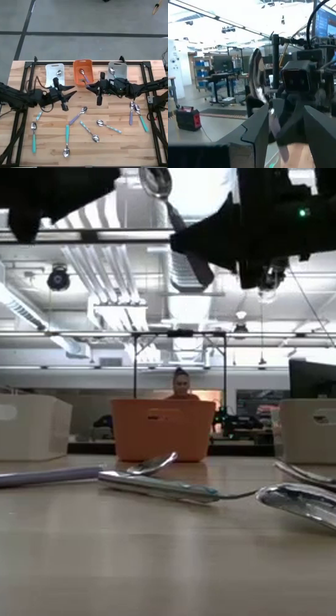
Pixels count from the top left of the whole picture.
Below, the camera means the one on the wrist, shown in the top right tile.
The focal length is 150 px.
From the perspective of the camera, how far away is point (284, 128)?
7.16 inches

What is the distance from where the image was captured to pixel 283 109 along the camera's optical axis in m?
0.23

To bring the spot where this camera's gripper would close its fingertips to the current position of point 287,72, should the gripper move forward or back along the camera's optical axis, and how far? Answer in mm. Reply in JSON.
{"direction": "forward", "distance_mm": 124}

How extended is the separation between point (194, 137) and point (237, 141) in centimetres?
296.8

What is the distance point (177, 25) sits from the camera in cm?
518.7

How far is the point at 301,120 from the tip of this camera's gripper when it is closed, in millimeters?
102

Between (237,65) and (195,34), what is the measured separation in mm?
1754

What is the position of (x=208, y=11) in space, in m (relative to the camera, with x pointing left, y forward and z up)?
(1.043, 3.859, 1.767)

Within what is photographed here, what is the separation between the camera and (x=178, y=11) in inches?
191.38

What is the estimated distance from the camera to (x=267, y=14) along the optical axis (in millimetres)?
4756

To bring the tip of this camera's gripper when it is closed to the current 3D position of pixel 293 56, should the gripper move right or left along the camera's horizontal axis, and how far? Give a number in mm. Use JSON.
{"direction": "right", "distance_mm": 62}

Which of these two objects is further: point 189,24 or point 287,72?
point 189,24

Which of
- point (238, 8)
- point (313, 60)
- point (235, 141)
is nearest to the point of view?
point (235, 141)

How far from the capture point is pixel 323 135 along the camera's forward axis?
0.07 m

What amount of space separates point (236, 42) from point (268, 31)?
119.3cm

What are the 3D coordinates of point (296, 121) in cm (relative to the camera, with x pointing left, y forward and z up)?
(-5.8, 19.1, -4.9)

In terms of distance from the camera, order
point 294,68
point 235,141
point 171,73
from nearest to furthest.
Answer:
1. point 235,141
2. point 294,68
3. point 171,73

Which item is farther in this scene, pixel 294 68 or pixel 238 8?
pixel 238 8

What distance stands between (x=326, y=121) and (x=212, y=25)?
18.702 ft

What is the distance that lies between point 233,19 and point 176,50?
2.16m

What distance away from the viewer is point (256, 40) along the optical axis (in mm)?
5292

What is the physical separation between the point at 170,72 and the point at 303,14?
4.49m

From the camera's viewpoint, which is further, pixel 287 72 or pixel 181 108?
pixel 181 108

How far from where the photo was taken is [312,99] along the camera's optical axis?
224mm

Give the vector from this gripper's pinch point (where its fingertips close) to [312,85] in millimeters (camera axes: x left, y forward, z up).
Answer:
(-69, 119, 18)

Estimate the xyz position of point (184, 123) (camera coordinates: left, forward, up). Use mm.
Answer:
(1274, 3082, -766)

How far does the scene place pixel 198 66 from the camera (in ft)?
18.17
